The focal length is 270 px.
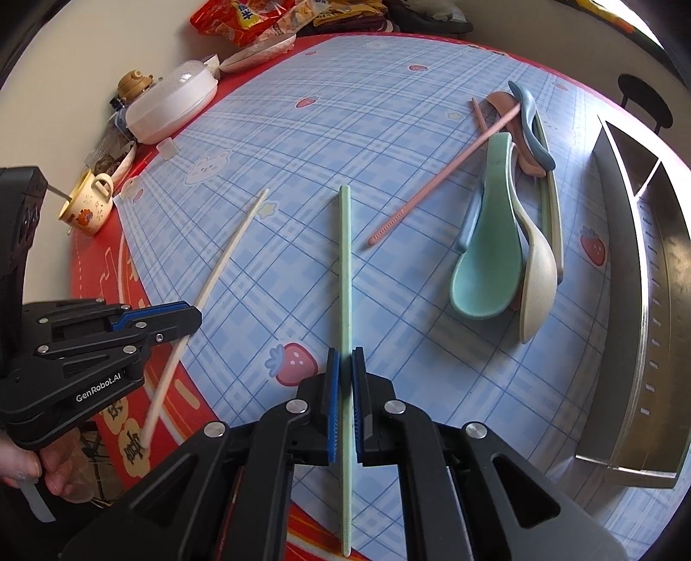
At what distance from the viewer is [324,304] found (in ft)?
0.489

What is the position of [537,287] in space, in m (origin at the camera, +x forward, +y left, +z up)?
(0.094, -0.085, 0.000)

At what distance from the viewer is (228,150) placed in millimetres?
255

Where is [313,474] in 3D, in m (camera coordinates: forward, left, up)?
(0.111, 0.016, -0.097)

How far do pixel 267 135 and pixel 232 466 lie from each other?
0.288 meters

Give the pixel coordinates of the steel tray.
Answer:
(648, 302)

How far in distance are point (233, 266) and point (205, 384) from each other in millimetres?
84

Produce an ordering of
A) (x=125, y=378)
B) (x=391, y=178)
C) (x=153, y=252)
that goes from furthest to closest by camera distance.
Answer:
(x=153, y=252), (x=391, y=178), (x=125, y=378)

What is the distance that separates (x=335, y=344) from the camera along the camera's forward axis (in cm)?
13.8

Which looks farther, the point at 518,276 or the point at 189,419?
the point at 189,419

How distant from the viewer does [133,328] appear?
10.8 centimetres

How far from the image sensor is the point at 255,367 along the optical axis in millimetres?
143

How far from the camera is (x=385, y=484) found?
102 mm

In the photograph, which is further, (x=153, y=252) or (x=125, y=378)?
(x=153, y=252)

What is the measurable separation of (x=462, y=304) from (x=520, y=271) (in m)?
0.033

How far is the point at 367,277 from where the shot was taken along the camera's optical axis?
15.0 cm

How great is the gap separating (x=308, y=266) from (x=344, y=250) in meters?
0.025

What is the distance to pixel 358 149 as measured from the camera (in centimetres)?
19.8
